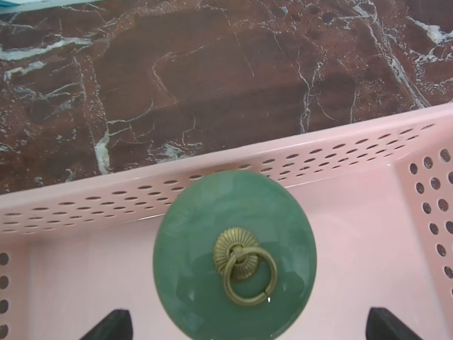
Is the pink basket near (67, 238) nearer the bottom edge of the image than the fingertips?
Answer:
No.
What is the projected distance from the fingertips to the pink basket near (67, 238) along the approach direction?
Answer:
95 millimetres.
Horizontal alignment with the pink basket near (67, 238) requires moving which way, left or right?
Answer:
From what I can see, left.
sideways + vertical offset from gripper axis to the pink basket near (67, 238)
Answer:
Move 145 millimetres left and 43 millimetres down.
